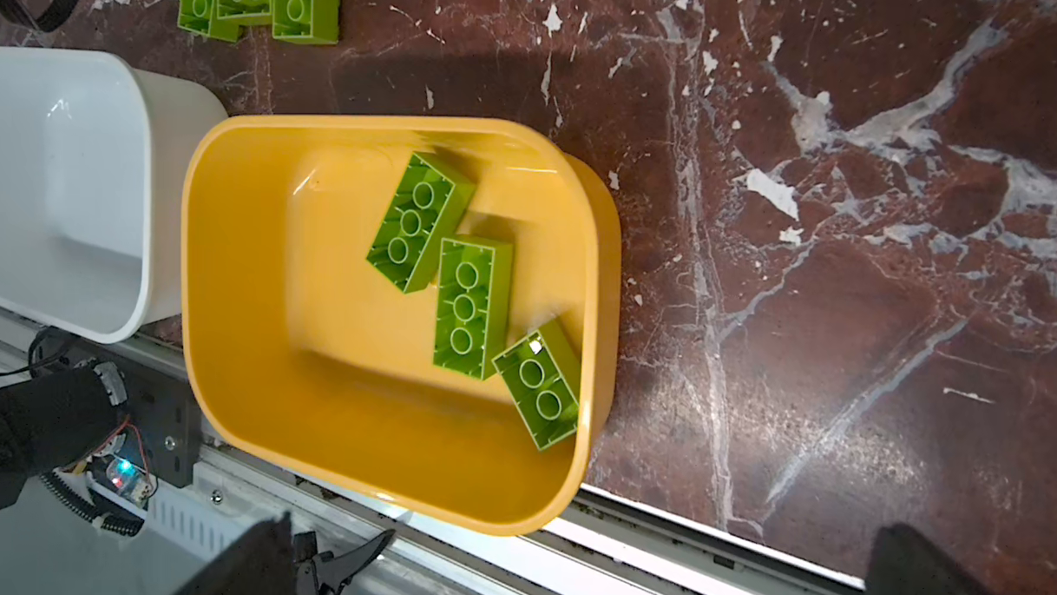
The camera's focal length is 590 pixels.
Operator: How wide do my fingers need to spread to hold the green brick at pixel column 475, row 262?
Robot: Looks like 3.9 cm.
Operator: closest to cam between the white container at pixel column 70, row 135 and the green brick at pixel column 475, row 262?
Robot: The green brick is in front.
